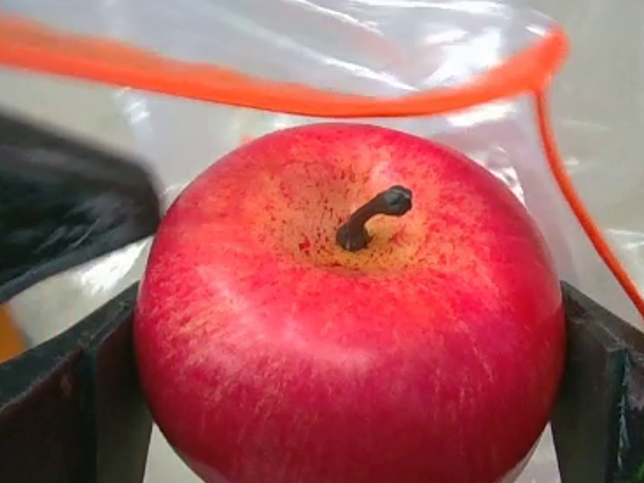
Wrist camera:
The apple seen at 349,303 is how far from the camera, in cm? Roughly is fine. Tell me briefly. The apple seen at 349,303 appears at a camera distance of 10 cm.
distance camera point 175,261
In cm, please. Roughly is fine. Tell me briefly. The distance from the camera to point 175,261 is 12 cm.
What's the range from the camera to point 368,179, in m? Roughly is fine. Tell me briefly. From where the picture was taken, point 368,179 is about 0.12 m away.
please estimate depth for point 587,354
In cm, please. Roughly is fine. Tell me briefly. The depth of point 587,354 is 12 cm.
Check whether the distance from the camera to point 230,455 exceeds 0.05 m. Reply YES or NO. YES
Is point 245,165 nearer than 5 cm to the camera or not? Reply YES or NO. NO
